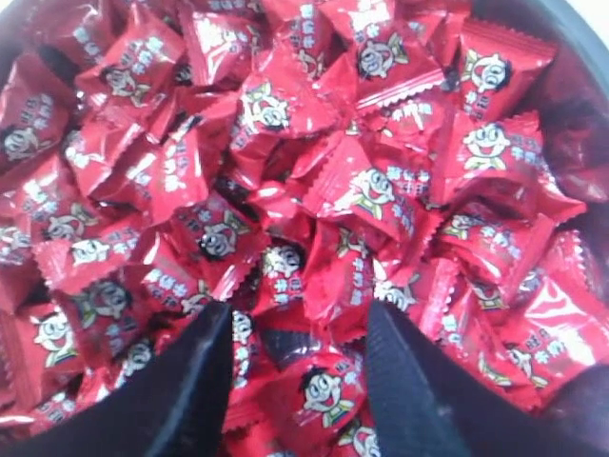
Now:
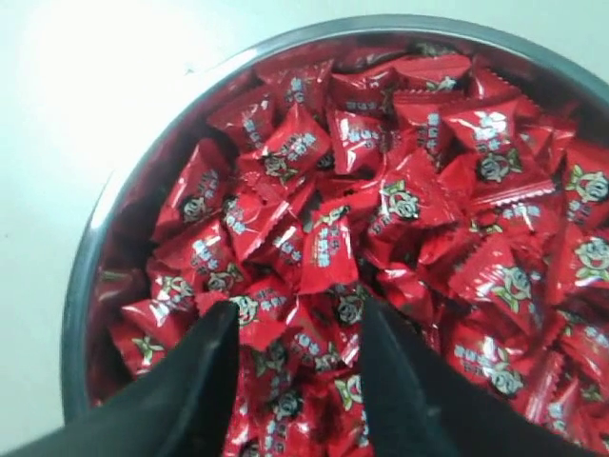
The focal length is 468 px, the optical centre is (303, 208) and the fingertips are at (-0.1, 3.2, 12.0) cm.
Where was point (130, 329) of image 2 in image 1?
out of view
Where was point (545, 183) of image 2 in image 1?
[434, 73]
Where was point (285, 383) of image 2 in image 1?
[130, 330]
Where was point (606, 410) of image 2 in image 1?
[509, 317]
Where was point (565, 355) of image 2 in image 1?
[462, 261]
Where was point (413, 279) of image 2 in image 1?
[284, 197]
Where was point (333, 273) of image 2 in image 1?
[181, 197]
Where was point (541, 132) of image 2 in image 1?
[434, 18]
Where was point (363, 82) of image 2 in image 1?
out of view
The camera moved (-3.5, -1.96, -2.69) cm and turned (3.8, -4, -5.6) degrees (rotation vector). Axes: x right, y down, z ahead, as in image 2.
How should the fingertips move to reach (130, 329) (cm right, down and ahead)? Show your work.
In image 1: out of view, so can't triangulate
Depth by eye ≈ 17.6 cm
Right of the camera = (x - centre x) × depth / focal length = (130 - 303) × 17.6 / 468 = -6.5 cm
Down from the camera = (y - centre y) × depth / focal length = (329 - 208) × 17.6 / 468 = 4.6 cm
From the fingertips = (right, down, depth) - fingertips = (-6.5, 4.6, 17.6) - (-0.1, 3.2, 12.0) = (-6.4, 1.4, 5.6) cm
Would closing now pinch that exact spot? no
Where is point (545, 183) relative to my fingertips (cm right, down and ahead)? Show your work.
In image 1: (434, 73)
Lens distortion: small
Without the rotation = (434, 73) rotated by (-3.8, 4, 5.6) degrees = (479, 118)
Disparity in x = 479 - 545 = -66 px
Pixels from centre = 479 - 303 = 176 px
Depth = (focal length × move right - pixels from centre × move ahead) / disparity = (468 × (-3.5) - 176 × (-2.69)) / (-66) = (-1638 - (-473.44)) / (-66) = -1164.56 / (-66) = 17.6 cm
Right of the camera = (x - centre x) × depth / focal length = (545 - 303) × 17.6 / 468 = 9.1 cm
Down from the camera = (y - centre y) × depth / focal length = (183 - 208) × 17.6 / 468 = -0.9 cm
From the fingertips = (right, down, depth) - fingertips = (9.1, -0.9, 17.6) - (-0.1, 3.2, 12.0) = (9.2, -4.1, 5.6) cm
Would closing now pinch that exact spot? no
